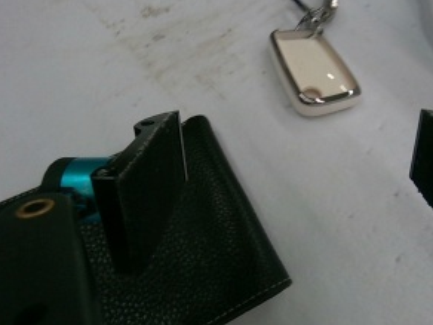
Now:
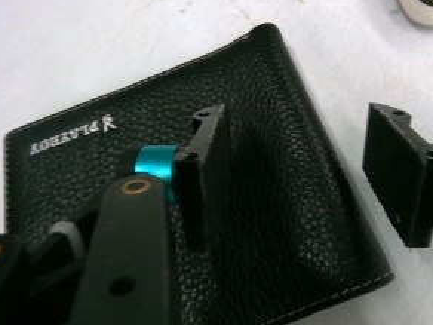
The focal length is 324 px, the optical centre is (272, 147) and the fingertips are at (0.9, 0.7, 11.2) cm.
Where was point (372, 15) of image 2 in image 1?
[273, 108]
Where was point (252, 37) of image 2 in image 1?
[189, 124]
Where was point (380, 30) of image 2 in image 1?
[279, 118]
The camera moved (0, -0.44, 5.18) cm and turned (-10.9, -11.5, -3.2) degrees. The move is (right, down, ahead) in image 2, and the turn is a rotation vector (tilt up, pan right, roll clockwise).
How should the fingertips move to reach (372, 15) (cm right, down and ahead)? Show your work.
In image 1: (273, 108)
Lens distortion: small
With the camera's turn undone = (273, 108) rotated by (10.9, 11.5, 3.2) degrees = (345, 43)
Shift in y = 43 - 15 = 28 px
Pixels from centre = 43 - 147 = -104 px
Depth = (focal length · move down - pixels from centre · move ahead) / shift = (324 · (-0.44) - (-104) · 5.18) / 28 = (-142.56 - (-538.72)) / 28 = 396.16 / 28 = 14.1 cm
Right of the camera = (x - centre x) · depth / focal length = (372 - 272) · 14.1 / 324 = 4.4 cm
Down from the camera = (y - centre y) · depth / focal length = (15 - 147) · 14.1 / 324 = -5.7 cm
From the fingertips = (right, down, depth) - fingertips = (4.4, -5.7, 14.1) - (0.9, 0.7, 11.2) = (3.5, -6.4, 2.9) cm
Between the fingers? no
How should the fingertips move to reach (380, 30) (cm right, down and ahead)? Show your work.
In image 1: (279, 118)
Lens distortion: small
With the camera's turn undone = (279, 118) rotated by (10.9, 11.5, 3.2) degrees = (350, 55)
Shift in x = 350 - 380 = -30 px
Pixels from centre = 350 - 272 = 78 px
Depth = (focal length · move right - pixels from centre · move ahead) / shift = (324 · 0 - 78 · 5.18) / (-30) = (0 - 404.04) / (-30) = -404.04 / (-30) = 13.5 cm
Right of the camera = (x - centre x) · depth / focal length = (380 - 272) · 13.5 / 324 = 4.5 cm
Down from the camera = (y - centre y) · depth / focal length = (30 - 147) · 13.5 / 324 = -4.9 cm
From the fingertips = (right, down, depth) - fingertips = (4.5, -4.9, 13.5) - (0.9, 0.7, 11.2) = (3.6, -5.6, 2.3) cm
Between the fingers? no
